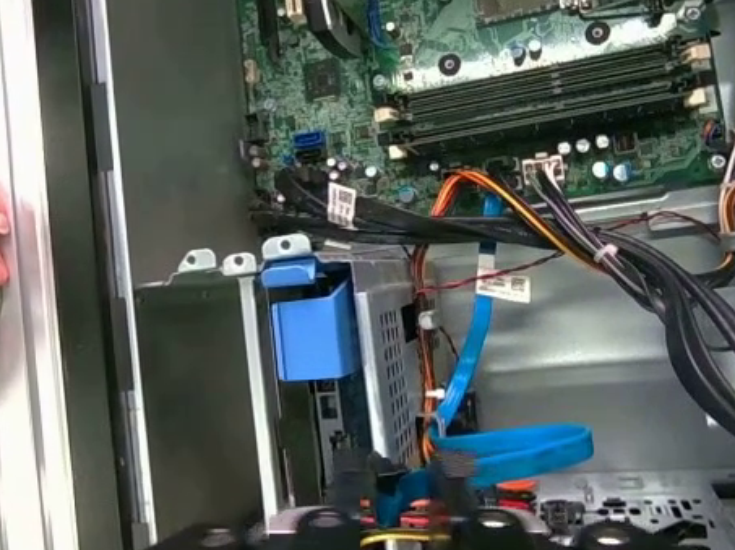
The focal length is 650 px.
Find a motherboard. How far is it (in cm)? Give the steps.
Position in the image: (463, 0)
Edges: (240, 27), (709, 8)
Size in the image = sqrt((709 - 240)^2 + (27 - 8)^2) = 469 px
Actual size: about 25.0 cm
Depth = focal length * actual size / size in the image = 650 * 25.0 / 469 = 34.6 cm
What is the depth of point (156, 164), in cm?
25.8
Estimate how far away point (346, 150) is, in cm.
35.8
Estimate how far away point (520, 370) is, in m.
0.343
